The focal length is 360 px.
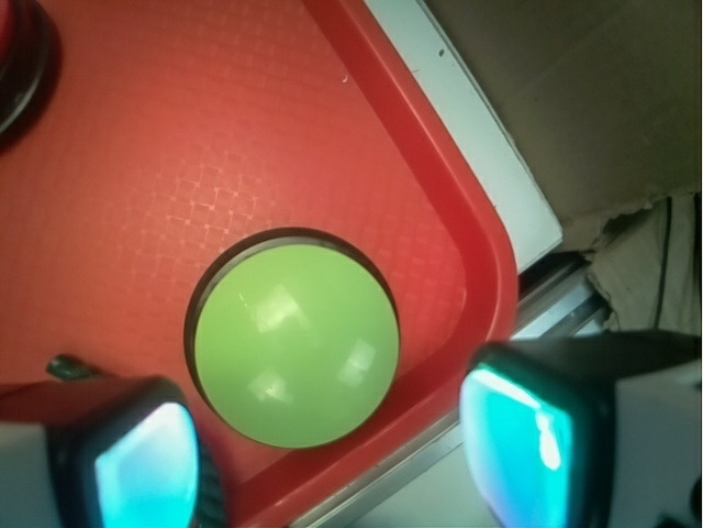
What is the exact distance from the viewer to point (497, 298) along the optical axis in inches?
6.19

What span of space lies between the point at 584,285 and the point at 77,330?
0.765ft

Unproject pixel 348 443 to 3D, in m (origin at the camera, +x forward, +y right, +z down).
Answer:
(0.147, 0.006, 0.072)

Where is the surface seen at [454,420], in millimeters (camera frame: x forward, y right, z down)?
(159, 54, 67)

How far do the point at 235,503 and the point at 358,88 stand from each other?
190 millimetres

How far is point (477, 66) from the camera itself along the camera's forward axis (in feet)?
0.580

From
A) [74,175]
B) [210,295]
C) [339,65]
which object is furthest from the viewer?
[339,65]

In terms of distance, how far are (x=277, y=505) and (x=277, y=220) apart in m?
0.116

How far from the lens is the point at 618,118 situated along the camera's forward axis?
0.134 meters

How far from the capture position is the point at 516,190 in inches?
7.29

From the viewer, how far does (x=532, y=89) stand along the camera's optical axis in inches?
6.31

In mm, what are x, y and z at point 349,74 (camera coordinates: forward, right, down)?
(166, 7, -91)

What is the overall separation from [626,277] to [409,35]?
0.539 feet

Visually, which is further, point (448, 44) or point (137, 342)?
point (448, 44)

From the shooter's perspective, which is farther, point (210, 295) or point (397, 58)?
point (397, 58)

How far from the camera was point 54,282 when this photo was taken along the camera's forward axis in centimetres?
14.0

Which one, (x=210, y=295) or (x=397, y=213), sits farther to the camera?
(x=397, y=213)

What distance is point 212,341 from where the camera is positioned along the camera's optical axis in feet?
0.387

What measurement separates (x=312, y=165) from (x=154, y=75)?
0.257ft

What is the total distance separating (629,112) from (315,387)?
0.158 meters

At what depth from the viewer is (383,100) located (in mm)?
160

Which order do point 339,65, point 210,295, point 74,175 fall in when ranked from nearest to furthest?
point 210,295, point 74,175, point 339,65

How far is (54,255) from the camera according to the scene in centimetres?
14.0
